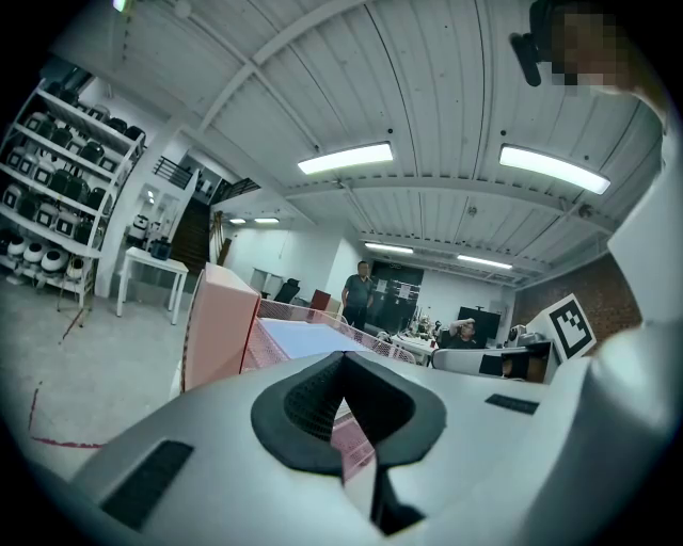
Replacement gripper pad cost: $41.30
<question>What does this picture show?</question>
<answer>A wide-angle view from a gripper in a workshop-like room with a white metal ceiling, shelves of equipment on the left, a pink panel in the middle and people in the background.</answer>
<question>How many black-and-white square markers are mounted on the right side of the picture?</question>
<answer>Just one</answer>
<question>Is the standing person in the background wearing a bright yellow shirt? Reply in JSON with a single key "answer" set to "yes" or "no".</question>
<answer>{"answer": "no"}</answer>
<question>depth of point column 428, row 295
A rough figure will do.</question>
<answer>14 feet</answer>
<question>Point column 322, row 265 to the solid pink panel near column 219, row 326, how far? A rough figure will do.</question>
<answer>12 feet</answer>
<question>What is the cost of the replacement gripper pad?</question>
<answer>$41.30</answer>
